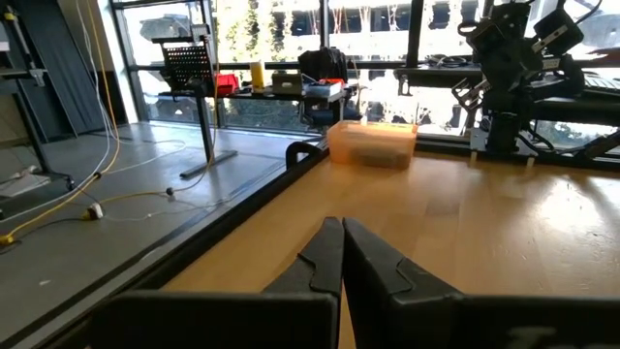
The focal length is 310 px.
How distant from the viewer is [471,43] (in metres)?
0.539

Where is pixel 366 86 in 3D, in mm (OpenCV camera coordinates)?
(540, -908, 3136)

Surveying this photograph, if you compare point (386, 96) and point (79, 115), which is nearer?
point (386, 96)

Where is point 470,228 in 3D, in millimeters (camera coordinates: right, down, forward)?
(219, 70, 433)

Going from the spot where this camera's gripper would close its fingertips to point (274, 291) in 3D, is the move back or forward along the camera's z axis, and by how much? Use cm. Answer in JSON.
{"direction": "back", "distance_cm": 5.1}

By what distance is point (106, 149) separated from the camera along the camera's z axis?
11.257 feet

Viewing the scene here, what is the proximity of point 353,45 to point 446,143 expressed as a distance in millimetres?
2583

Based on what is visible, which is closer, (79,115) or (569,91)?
(569,91)

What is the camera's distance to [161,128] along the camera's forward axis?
4.228 m

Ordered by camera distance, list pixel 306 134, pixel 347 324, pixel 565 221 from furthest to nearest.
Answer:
pixel 306 134, pixel 565 221, pixel 347 324

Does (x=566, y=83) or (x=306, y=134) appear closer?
(x=566, y=83)

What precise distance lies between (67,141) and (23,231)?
7.345 ft

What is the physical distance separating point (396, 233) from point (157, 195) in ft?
7.908

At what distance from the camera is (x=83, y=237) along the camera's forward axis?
6.235 ft

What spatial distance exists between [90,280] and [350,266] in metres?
1.909

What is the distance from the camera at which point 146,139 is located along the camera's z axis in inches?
150.81

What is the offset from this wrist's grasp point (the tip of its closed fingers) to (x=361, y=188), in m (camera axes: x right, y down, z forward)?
(0.079, 0.001, 0.459)

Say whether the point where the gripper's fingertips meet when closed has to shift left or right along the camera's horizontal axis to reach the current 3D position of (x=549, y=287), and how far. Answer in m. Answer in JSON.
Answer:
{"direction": "right", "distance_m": 0.239}

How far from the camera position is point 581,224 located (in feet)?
1.443

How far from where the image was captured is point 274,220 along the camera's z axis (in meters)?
0.470

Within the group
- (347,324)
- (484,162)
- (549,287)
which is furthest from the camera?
(484,162)

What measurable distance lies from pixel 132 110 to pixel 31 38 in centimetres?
117.1

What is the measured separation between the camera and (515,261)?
0.365 meters

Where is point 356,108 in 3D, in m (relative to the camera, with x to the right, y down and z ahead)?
(0.432, -0.677, 3.061)

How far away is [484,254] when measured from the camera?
14.94 inches

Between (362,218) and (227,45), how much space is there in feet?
11.325

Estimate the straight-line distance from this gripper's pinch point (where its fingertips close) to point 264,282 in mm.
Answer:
264
